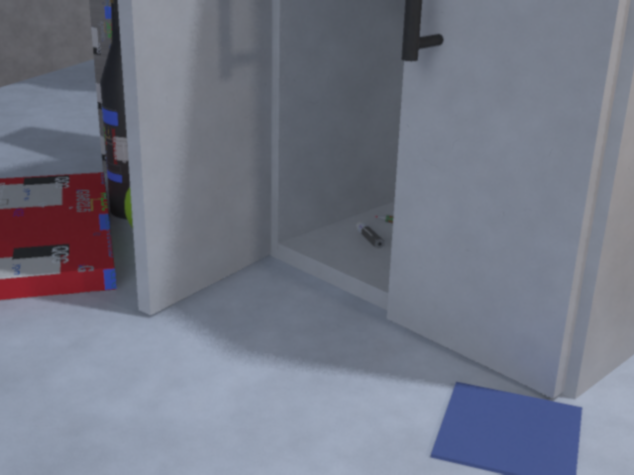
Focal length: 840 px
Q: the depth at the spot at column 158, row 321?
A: roughly 26.3 inches
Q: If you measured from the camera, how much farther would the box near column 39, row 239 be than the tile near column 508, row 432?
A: roughly 8.5 inches
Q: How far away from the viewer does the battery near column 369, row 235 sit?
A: roughly 30.6 inches
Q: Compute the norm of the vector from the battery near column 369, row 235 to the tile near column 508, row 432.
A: roughly 11.0 inches
